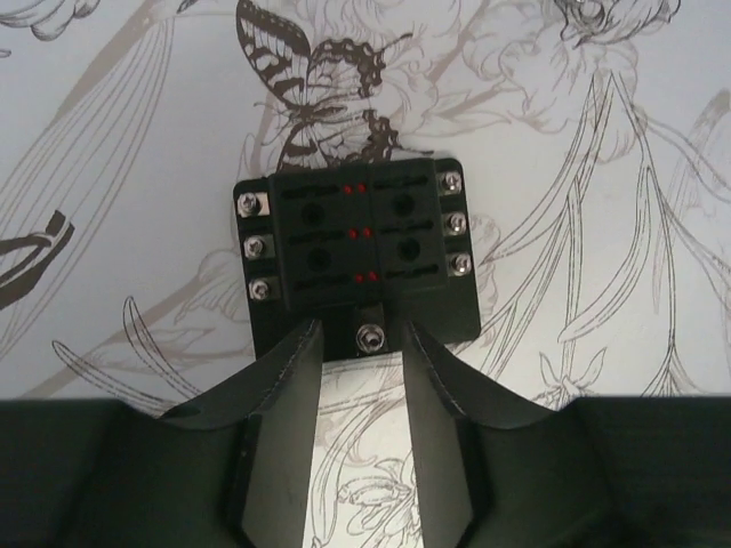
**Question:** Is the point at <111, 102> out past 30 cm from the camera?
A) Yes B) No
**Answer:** B

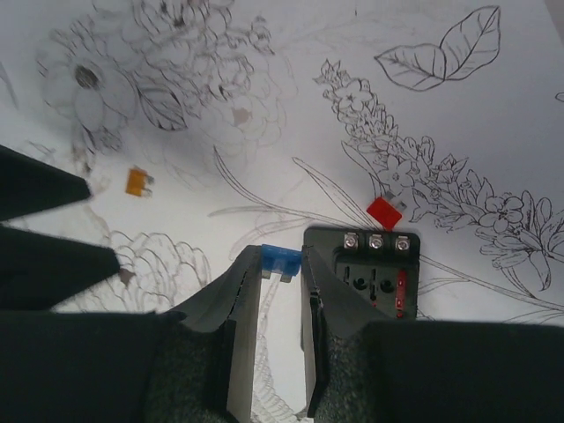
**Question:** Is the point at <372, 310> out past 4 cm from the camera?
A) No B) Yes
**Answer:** B

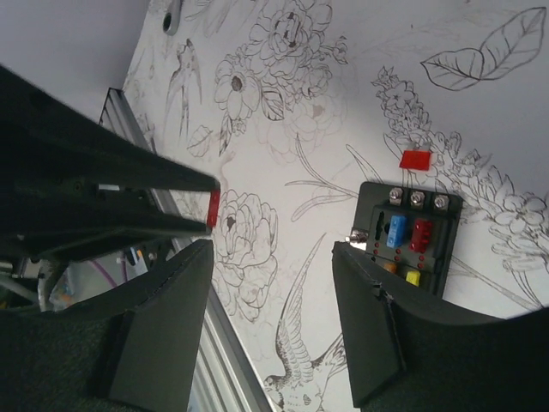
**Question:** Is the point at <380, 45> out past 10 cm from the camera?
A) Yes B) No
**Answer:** A

